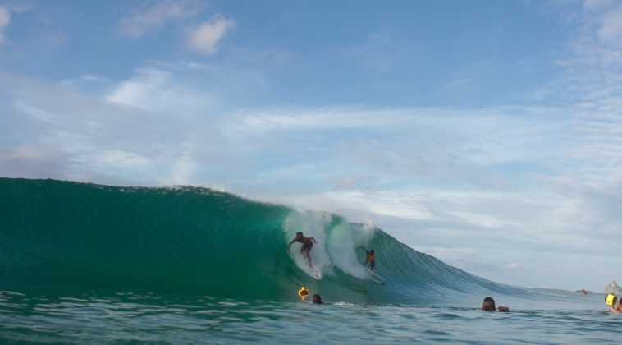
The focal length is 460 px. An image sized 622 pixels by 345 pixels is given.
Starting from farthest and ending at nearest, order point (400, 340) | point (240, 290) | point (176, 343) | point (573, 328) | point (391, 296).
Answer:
1. point (391, 296)
2. point (240, 290)
3. point (573, 328)
4. point (400, 340)
5. point (176, 343)

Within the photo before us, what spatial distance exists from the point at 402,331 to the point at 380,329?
0.90 ft

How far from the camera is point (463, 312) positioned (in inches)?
357

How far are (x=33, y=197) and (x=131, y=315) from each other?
8.56 metres

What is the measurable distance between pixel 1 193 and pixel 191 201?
502 centimetres

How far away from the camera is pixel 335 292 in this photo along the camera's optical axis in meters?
11.0

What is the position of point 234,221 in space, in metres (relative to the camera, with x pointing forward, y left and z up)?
(14.09, 2.35, -1.50)

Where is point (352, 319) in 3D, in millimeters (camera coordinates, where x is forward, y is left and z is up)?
(6621, -597, -2123)

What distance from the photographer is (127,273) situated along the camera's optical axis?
9.47 metres

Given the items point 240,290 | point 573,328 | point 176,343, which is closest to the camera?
point 176,343

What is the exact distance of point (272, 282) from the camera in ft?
35.2

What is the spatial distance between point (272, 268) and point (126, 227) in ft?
13.0

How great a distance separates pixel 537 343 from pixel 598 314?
626 cm

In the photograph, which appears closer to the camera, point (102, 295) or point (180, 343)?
point (180, 343)

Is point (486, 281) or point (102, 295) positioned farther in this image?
point (486, 281)

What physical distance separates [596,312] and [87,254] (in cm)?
1184

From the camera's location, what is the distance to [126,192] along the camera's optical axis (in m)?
14.0

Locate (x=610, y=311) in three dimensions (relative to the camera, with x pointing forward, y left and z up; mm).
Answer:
(10648, -6933, -3224)

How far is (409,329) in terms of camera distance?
5.93 metres

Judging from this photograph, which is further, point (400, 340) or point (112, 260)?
point (112, 260)

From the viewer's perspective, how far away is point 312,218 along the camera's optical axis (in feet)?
47.5

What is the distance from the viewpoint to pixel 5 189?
40.3 ft

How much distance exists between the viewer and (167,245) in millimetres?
11656
